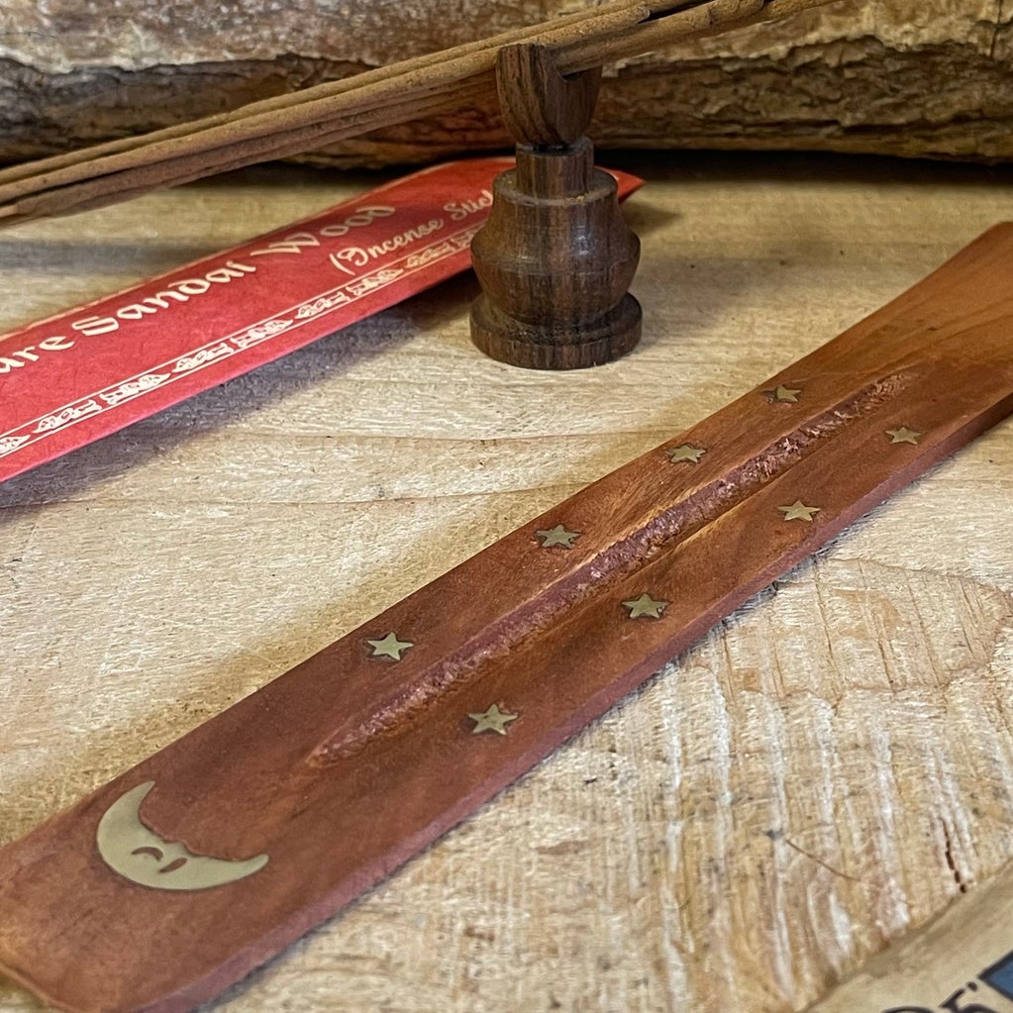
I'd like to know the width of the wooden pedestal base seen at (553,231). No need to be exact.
approximately 0.03 m

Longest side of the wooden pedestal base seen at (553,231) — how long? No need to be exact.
approximately 0.06 m

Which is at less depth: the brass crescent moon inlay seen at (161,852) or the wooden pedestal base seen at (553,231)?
the brass crescent moon inlay

